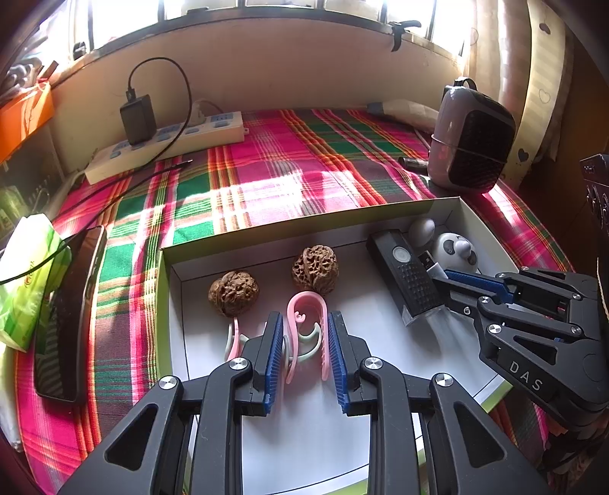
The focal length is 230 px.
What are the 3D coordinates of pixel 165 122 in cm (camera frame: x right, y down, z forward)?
(-24.7, -24.0, 30.9)

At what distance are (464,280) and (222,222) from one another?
18.9 centimetres

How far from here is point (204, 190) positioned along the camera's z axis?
208 mm

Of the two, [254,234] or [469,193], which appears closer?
[254,234]

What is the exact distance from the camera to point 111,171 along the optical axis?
0.755 ft

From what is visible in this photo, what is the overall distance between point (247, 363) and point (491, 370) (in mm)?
165

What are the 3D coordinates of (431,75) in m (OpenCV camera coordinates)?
(0.301, -0.435, 0.368)

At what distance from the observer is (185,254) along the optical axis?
0.424ft

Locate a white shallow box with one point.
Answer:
(305, 224)

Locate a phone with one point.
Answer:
[68, 312]

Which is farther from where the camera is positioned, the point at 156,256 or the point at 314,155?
the point at 314,155

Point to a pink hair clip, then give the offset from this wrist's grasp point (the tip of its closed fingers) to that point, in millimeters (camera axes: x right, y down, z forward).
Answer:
[306,301], offset (2, -11, -4)

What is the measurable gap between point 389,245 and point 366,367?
0.094 m

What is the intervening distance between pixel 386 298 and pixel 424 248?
0.057m

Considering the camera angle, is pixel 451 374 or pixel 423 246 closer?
pixel 451 374

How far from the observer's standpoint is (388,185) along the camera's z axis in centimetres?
23.4

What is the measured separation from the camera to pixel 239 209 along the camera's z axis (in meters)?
0.192

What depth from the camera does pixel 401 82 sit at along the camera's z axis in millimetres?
378

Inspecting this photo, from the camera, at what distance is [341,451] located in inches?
3.55

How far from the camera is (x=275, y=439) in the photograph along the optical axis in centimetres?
9.3
